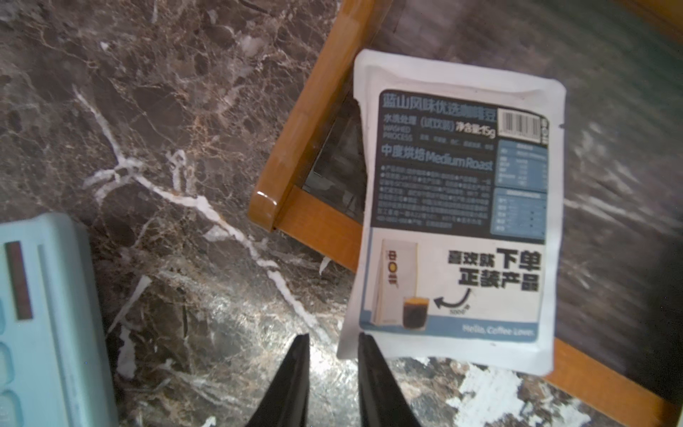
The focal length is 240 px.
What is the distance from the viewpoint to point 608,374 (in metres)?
0.12

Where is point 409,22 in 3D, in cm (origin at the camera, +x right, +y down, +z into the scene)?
(4.0, -9.5, 12.6)

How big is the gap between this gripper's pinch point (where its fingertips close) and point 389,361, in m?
0.06

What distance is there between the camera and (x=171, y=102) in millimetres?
129

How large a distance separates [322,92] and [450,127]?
5.2cm

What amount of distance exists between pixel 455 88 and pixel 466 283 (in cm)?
7.4

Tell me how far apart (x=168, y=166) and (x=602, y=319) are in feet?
0.84

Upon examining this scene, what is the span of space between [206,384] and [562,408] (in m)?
0.21

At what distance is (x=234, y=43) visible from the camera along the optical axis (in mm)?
128

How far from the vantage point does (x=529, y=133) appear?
10.3cm

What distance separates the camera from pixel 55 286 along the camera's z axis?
8.7cm

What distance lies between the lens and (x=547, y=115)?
105 millimetres

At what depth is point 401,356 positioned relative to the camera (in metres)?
0.10

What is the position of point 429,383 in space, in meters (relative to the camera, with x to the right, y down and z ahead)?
(0.055, 0.091, 0.137)

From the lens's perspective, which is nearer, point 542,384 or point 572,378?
point 572,378

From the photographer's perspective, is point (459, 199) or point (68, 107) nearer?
point (459, 199)

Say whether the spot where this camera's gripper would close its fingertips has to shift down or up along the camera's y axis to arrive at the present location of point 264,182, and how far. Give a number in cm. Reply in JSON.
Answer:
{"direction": "up", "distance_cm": 6.1}

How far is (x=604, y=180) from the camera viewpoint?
133mm

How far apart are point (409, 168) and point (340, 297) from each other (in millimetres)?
79

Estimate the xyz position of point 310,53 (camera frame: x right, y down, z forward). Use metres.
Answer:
(-0.012, -0.081, 0.129)

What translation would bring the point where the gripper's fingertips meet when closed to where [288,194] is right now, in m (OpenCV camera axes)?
(-0.020, -0.058, 0.009)

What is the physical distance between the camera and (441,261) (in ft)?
0.31

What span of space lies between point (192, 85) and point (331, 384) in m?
0.17

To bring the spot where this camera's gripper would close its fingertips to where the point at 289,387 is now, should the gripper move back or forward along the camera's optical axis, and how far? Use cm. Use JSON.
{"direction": "back", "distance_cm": 2.9}
